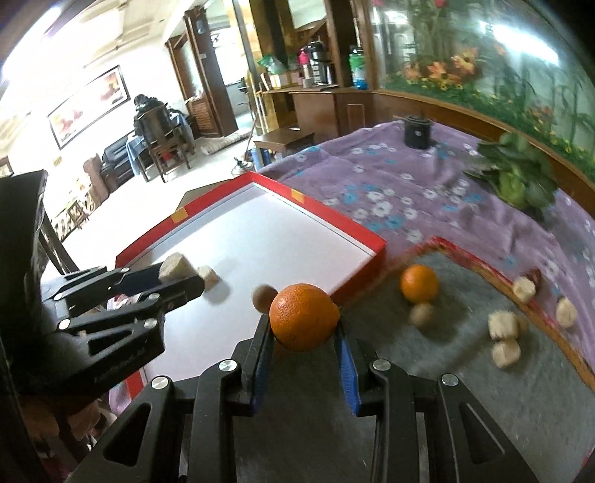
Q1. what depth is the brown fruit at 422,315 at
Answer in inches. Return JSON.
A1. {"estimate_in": 6.1}

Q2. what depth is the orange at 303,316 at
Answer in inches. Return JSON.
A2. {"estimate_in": 3.9}

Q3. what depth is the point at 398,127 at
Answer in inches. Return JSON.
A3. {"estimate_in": 17.7}

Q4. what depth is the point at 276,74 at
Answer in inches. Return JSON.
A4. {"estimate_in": 53.5}

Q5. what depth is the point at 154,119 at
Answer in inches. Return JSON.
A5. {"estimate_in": 72.8}

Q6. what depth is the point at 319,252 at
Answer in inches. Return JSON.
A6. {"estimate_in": 9.3}

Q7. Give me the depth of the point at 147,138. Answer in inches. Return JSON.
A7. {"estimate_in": 80.5}

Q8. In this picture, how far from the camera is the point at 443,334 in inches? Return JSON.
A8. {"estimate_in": 6.1}

